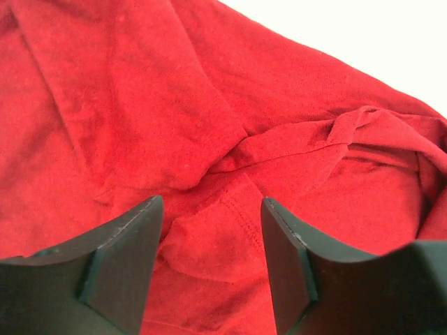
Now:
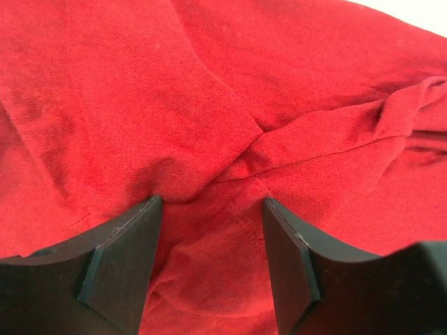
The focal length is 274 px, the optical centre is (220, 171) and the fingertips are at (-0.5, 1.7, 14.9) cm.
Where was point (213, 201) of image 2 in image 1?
[208, 187]
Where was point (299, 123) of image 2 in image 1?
[274, 130]
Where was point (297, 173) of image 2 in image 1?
[272, 167]
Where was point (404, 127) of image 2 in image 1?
[347, 137]
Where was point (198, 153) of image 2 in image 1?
[202, 145]
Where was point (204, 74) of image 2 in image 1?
[210, 88]
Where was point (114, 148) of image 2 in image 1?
[138, 138]
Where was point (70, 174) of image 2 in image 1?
[97, 156]
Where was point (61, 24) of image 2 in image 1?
[103, 44]
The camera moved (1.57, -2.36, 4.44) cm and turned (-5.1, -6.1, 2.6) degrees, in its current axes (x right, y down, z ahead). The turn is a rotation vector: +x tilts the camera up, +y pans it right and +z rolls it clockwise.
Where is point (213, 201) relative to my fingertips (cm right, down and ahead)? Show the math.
Same point in image 1: (208, 187)
Lens distortion: small
Corrected for the turn = (208, 187) rotated by (5.1, 6.1, -2.6) degrees = (237, 162)
Shift in y = 162 - 201 = -39 px
Pixels from centre = 162 - 171 = -9 px
Depth = (focal length * move down - pixels from centre * move ahead) / shift = (274 * (-2.36) - (-9) * 4.44) / (-39) = (-646.64 - (-39.96)) / (-39) = -606.68 / (-39) = 15.6 cm
Right of the camera = (x - centre x) * depth / focal length = (213 - 220) * 15.6 / 274 = -0.4 cm
Down from the camera = (y - centre y) * depth / focal length = (201 - 171) * 15.6 / 274 = 1.7 cm
From the fingertips = (right, down, depth) - fingertips = (-0.4, 1.7, 15.6) - (-0.5, 1.7, 14.9) = (0.1, 0.0, 0.7) cm
Between the fingers? yes
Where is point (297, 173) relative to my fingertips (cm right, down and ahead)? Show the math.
Same point in image 1: (272, 167)
Lens distortion: small
Corrected for the turn = (272, 167) rotated by (5.1, 6.1, -2.6) degrees = (303, 139)
Shift in y = 139 - 173 = -34 px
Pixels from centre = 139 - 171 = -32 px
Depth = (focal length * move down - pixels from centre * move ahead) / shift = (274 * (-2.36) - (-32) * 4.44) / (-34) = (-646.64 - (-142.08)) / (-34) = -504.56 / (-34) = 14.8 cm
Right of the camera = (x - centre x) * depth / focal length = (297 - 220) * 14.8 / 274 = 4.2 cm
Down from the camera = (y - centre y) * depth / focal length = (173 - 171) * 14.8 / 274 = 0.1 cm
From the fingertips = (right, down, depth) - fingertips = (4.2, 0.1, 14.8) - (-0.5, 1.7, 14.9) = (4.7, -1.6, -0.1) cm
Between the fingers? maybe
